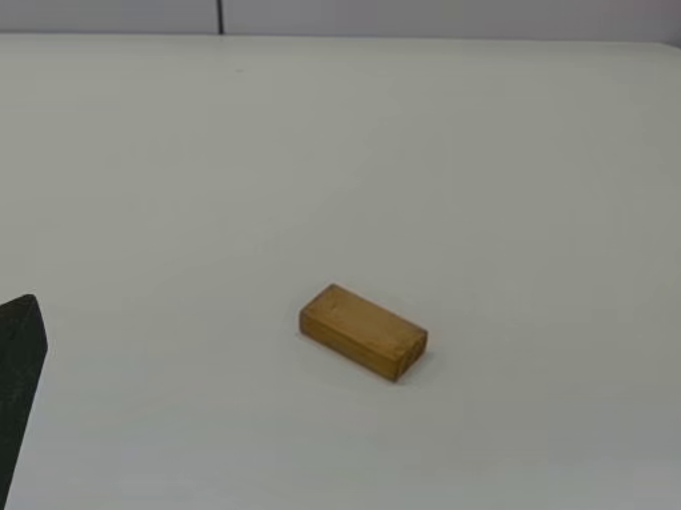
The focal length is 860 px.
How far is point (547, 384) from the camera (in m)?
0.424
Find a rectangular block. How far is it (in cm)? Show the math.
Position in the image: (363, 332)
Edge pixels: (307, 304), (417, 360)
Apparent span = √((417 - 307)² + (360 - 304)²) = 123 px
Physical span ≈ 6.3 cm
Depth = focal length × physical span / apparent span = 860 × 6.3 / 123 = 44.0 cm
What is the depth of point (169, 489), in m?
0.377
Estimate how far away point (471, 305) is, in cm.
46.7
